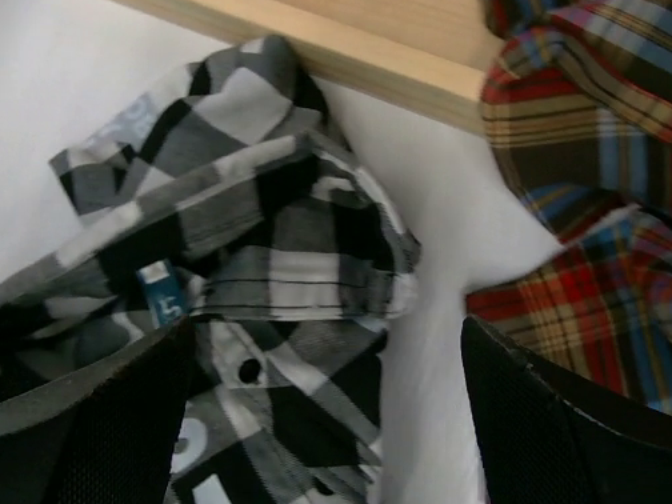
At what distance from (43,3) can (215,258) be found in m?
0.257

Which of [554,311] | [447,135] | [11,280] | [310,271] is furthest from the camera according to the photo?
[447,135]

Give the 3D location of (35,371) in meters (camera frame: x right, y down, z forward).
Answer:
(-0.144, 0.057, 0.249)

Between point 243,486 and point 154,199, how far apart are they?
13.3 centimetres

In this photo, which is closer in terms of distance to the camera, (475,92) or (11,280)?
(11,280)

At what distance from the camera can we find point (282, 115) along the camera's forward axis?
29.6 cm

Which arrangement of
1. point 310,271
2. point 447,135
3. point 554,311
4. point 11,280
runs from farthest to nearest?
1. point 447,135
2. point 554,311
3. point 310,271
4. point 11,280

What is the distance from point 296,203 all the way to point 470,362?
0.526ft

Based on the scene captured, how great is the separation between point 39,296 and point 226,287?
82 mm

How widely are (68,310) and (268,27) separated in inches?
7.20

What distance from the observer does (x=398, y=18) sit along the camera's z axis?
32.8cm

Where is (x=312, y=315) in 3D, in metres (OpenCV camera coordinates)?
(-0.011, 0.031, 0.253)

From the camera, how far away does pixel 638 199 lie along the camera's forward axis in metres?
0.256

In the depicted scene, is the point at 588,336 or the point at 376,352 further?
the point at 588,336

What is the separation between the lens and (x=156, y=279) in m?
0.251

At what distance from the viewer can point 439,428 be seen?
30.7 centimetres

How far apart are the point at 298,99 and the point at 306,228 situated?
0.078 m

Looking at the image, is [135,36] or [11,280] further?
[135,36]

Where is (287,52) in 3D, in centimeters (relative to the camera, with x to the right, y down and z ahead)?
(-2.8, -11.5, 30.0)

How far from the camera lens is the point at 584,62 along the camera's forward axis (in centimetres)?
24.2

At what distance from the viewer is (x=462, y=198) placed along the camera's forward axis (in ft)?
1.038

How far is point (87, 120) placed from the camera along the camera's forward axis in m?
0.361

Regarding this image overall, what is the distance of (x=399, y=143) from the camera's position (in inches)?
12.81
